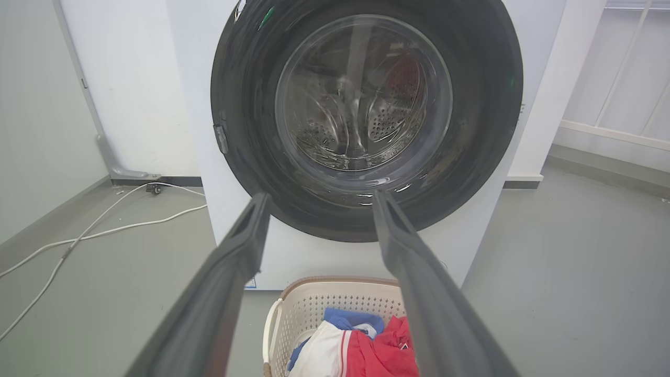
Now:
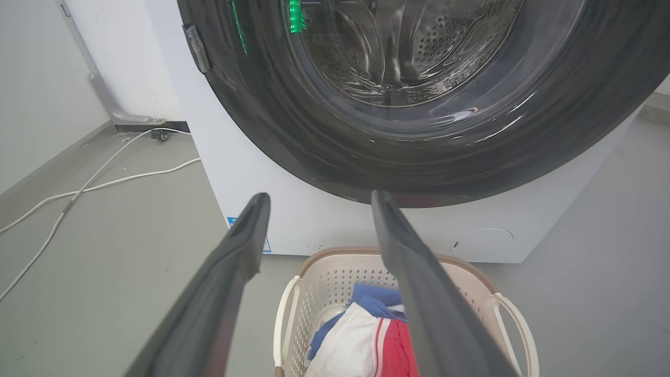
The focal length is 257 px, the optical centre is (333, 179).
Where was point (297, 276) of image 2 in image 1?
[280, 299]
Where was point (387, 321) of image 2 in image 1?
[349, 332]
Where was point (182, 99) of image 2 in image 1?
[202, 167]
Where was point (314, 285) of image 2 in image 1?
[293, 309]
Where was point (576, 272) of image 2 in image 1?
[507, 297]
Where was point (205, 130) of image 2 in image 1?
[215, 188]
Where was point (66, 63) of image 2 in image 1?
[78, 126]
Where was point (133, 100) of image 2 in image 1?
[132, 158]
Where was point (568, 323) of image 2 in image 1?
[500, 337]
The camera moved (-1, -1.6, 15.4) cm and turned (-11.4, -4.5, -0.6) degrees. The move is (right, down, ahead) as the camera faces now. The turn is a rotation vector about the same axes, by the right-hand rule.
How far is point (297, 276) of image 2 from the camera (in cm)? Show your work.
Same point in image 1: (280, 299)
Lens distortion: small
With the camera's turn undone = (280, 299) rotated by (11.4, 4.5, 0.6) degrees = (303, 240)
Shift in y = 240 - 276 = -36 px
Pixels from centre = 240 - 179 = 61 px
Depth = (focal length * move down - pixels from centre * move ahead) / shift = (257 * (-1.6) - 61 * 15.4) / (-36) = (-411.2 - 939.4) / (-36) = -1350.6 / (-36) = 37.5 cm
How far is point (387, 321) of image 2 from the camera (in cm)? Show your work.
Same point in image 1: (349, 332)
Lens distortion: small
With the camera's turn undone = (349, 332) rotated by (11.4, 4.5, 0.6) degrees = (366, 270)
Shift in y = 270 - 321 = -51 px
Pixels from centre = 270 - 179 = 91 px
Depth = (focal length * move down - pixels from centre * move ahead) / shift = (257 * (-1.6) - 91 * 15.4) / (-51) = (-411.2 - 1401.4) / (-51) = -1812.6 / (-51) = 35.5 cm
